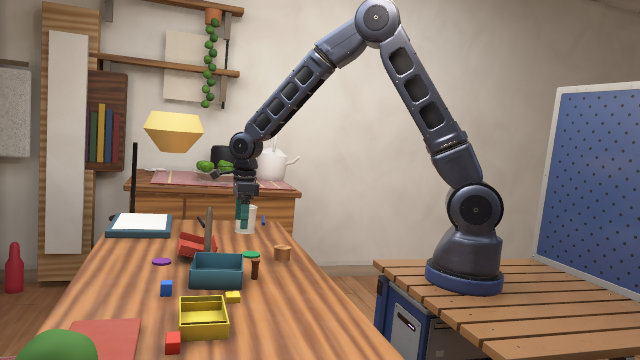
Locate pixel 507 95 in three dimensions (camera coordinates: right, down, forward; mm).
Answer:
(1705, -768, 3888)

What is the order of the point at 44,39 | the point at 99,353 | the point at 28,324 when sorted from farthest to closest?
the point at 44,39, the point at 28,324, the point at 99,353

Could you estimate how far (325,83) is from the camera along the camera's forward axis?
3.348 metres

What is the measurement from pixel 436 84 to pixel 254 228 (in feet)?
7.990

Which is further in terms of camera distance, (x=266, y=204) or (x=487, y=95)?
(x=487, y=95)

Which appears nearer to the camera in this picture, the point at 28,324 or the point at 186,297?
the point at 186,297

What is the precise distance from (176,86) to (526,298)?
2.607 metres

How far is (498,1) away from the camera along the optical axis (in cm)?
372.2

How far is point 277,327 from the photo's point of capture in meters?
0.962

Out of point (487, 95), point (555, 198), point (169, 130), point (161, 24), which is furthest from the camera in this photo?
point (487, 95)

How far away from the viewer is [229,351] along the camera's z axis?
0.843m

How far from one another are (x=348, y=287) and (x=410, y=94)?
2.500 m

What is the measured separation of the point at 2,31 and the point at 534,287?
3207mm

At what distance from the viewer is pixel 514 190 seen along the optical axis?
4065 mm

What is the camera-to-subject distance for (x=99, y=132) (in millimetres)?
2770

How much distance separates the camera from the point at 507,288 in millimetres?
1134

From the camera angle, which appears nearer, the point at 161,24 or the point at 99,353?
the point at 99,353

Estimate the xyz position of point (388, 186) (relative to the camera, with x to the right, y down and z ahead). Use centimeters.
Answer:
(58.4, 5.5, 364.6)

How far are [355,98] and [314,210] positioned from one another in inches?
37.88

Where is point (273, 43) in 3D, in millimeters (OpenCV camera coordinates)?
(-346, -1015, 3182)

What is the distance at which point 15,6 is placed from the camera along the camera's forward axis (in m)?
2.666

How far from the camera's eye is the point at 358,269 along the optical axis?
11.984 ft

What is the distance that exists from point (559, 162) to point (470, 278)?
1.967 feet
